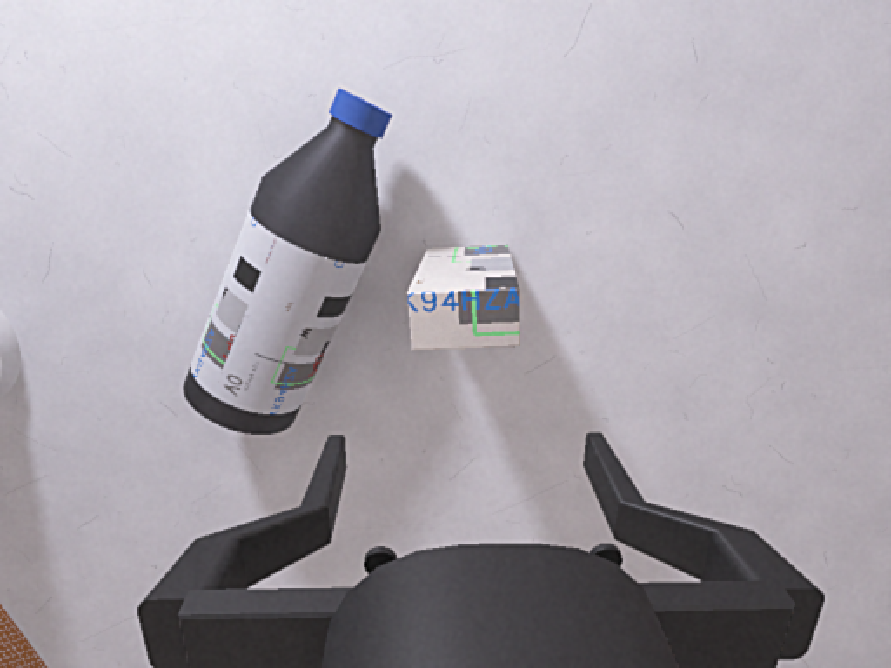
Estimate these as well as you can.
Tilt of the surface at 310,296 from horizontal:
32°
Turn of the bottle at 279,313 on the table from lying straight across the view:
64°
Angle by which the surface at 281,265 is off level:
3°
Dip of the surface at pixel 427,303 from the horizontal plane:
1°
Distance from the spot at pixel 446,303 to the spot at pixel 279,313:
10.0 cm
